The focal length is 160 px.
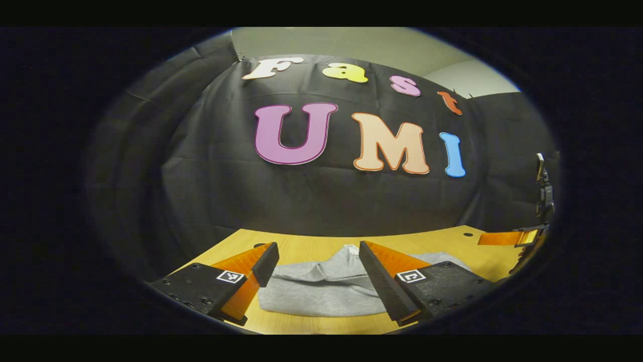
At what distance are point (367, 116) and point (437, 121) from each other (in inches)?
16.41

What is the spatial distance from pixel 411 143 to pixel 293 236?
0.631 m

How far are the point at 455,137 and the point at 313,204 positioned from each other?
79.8 centimetres

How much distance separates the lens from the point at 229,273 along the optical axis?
0.065 metres

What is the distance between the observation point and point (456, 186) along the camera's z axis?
1.901 ft

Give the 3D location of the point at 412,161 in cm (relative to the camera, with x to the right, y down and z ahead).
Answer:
(37.3, -10.7, 58.0)

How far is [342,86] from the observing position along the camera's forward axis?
21.52 inches

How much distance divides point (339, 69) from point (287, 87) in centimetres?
27.4

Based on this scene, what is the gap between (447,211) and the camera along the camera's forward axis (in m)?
0.589

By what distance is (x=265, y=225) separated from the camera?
55.0 centimetres

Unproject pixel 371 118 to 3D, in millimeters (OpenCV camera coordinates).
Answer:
(193, -287, 550)

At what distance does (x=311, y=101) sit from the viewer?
52.9 centimetres

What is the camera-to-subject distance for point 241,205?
530 mm

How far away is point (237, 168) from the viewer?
20.34 inches

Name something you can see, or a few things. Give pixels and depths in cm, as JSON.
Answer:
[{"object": "grey garment", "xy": [326, 289], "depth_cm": 25.5}, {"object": "wooden table", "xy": [311, 241], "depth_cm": 53.3}]
